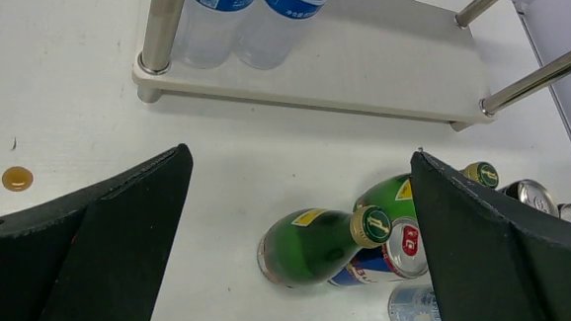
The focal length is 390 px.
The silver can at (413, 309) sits 34.8 centimeters from the gripper's fingertips.
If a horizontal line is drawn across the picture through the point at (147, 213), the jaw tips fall above it.
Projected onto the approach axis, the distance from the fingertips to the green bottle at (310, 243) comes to 3.6 centimeters.
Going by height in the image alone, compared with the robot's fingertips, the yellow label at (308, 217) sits lower.
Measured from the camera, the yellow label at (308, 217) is 33.2 centimeters away.
